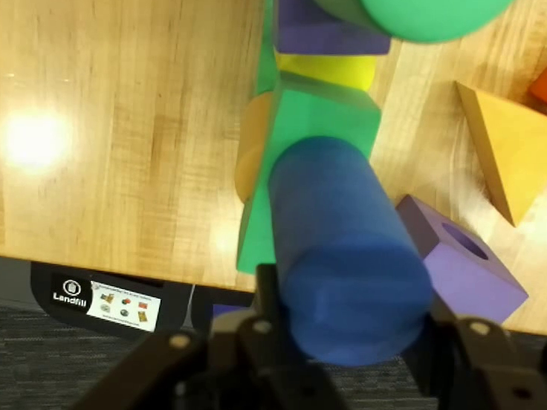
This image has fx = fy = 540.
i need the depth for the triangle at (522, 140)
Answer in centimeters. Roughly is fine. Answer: about 34 cm
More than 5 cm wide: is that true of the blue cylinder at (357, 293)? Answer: no
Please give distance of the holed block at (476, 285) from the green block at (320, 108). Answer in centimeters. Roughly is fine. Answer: about 21 cm
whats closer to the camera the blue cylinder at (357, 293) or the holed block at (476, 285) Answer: the blue cylinder
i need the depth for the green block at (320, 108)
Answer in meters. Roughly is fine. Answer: about 0.19 m
